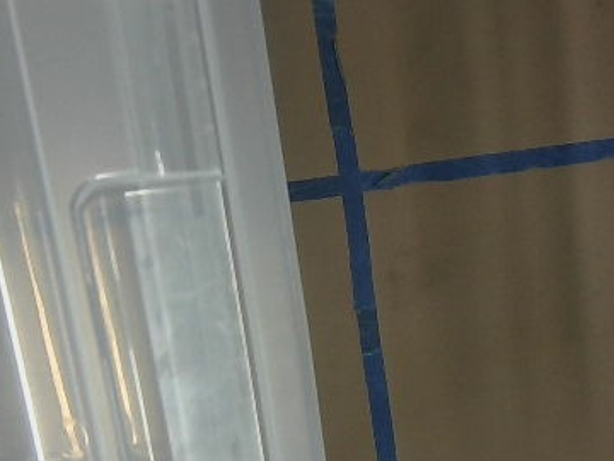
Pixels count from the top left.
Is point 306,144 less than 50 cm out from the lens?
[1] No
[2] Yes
[2]
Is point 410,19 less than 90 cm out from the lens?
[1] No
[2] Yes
[2]
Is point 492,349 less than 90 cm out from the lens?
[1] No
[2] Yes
[2]
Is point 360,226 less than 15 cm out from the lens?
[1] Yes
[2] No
[2]
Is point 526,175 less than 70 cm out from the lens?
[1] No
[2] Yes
[2]
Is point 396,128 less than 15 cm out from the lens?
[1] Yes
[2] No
[2]
